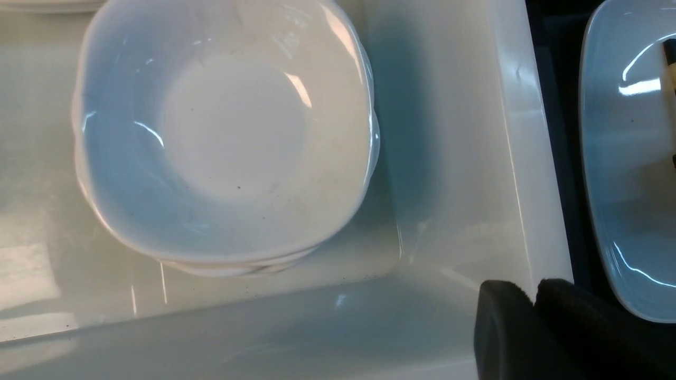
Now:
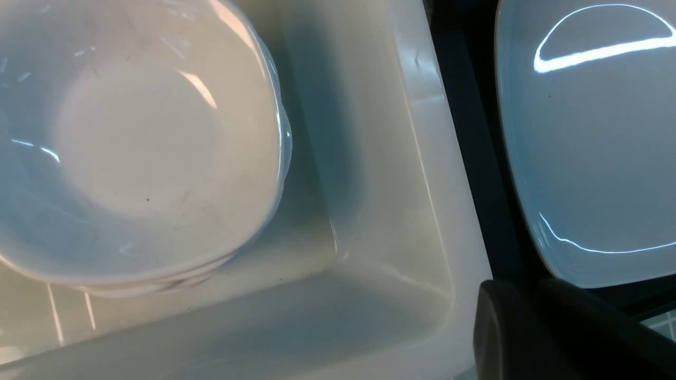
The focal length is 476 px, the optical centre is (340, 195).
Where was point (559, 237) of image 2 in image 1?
[630, 266]
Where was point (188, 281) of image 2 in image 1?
[271, 268]
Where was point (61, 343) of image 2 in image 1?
[135, 315]
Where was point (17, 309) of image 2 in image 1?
[99, 279]
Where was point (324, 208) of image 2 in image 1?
[392, 213]
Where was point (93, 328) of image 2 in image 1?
[165, 303]
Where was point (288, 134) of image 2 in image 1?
[377, 136]
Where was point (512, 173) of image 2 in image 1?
[588, 196]
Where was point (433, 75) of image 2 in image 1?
[533, 88]
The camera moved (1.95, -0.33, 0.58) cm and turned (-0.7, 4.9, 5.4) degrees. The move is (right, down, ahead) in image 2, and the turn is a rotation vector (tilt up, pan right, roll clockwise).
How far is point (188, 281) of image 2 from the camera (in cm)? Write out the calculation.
Same point in image 1: (271, 268)
Lens distortion: small
Without the rotation = (271, 268) rotated by (0.7, -4.9, -5.4) degrees = (236, 271)
Shift in x = 236 − 188 = 48 px
Pixels from centre = 236 − 340 = -104 px
Depth = (focal length × move right − pixels from centre × move ahead) / shift = (476 × 1.95 − (-104) × 0.58) / 48 = (928.2 − (-60.32)) / 48 = 988.52 / 48 = 20.6 cm
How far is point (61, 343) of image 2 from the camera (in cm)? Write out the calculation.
Same point in image 1: (135, 315)
Lens distortion: small
Without the rotation = (135, 315) rotated by (0.7, -4.9, -5.4) degrees = (98, 335)
Shift in x = 98 − 61 = 37 px
Pixels from centre = 98 − 340 = -242 px
Depth = (focal length × move right − pixels from centre × move ahead) / shift = (476 × 1.95 − (-242) × 0.58) / 37 = (928.2 − (-140.36)) / 37 = 1068.56 / 37 = 28.9 cm
